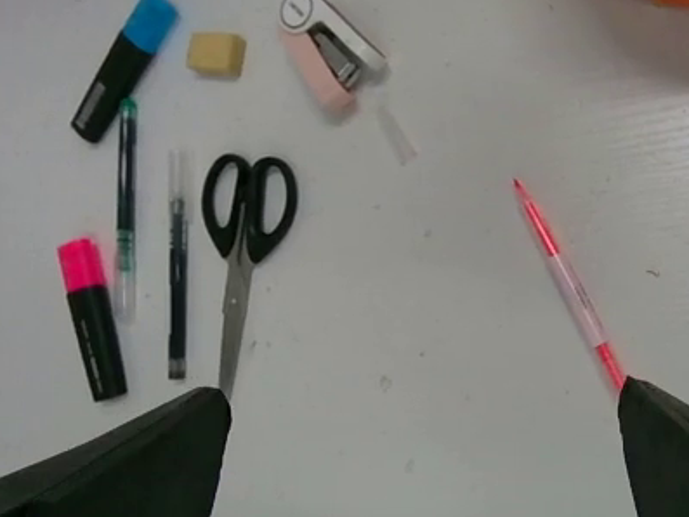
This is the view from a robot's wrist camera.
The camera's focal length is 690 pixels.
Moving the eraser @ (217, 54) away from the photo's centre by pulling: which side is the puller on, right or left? Left.
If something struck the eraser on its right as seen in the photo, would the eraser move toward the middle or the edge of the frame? The edge.
